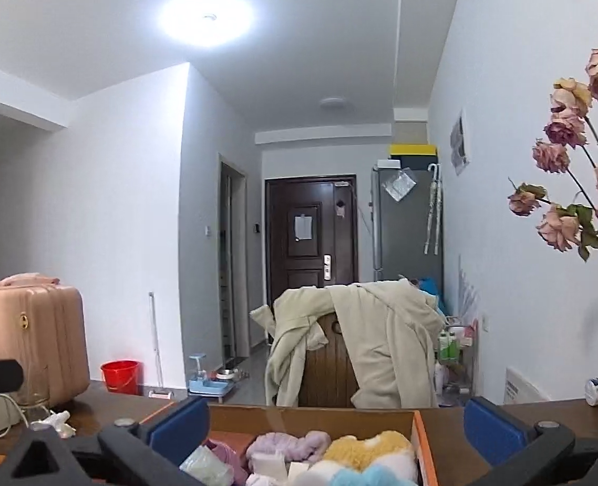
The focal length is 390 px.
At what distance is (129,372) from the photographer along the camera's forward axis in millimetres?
2644

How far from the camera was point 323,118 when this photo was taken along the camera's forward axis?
13.918ft

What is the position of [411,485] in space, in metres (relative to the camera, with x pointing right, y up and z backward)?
(0.090, -0.198, -0.268)

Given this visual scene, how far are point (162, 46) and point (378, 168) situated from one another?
1926 mm

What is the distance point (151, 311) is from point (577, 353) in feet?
8.93

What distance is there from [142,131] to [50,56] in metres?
1.07

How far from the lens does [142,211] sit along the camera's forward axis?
2.83m

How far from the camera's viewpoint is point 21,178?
316.8 cm

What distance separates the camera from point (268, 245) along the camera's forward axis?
4807 mm

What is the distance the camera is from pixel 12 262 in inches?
123.68

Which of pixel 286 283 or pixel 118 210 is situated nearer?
pixel 118 210

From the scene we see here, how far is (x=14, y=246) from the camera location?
3141 mm

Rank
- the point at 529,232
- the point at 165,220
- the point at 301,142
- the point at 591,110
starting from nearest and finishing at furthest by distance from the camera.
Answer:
the point at 591,110 → the point at 529,232 → the point at 165,220 → the point at 301,142

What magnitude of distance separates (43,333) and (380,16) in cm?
257.3

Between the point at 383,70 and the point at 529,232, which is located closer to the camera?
the point at 529,232

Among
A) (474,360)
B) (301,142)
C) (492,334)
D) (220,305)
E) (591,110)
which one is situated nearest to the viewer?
(591,110)

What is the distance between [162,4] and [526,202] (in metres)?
2.44

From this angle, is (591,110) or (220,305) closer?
(591,110)

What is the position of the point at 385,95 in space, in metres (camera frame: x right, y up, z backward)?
(0.794, 1.446, -3.532)

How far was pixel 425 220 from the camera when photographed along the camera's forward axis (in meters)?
2.86

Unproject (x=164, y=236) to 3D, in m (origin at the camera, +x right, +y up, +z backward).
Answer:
(-0.992, 0.072, -2.785)

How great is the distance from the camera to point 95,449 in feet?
0.24

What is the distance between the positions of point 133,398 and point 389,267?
8.132 ft
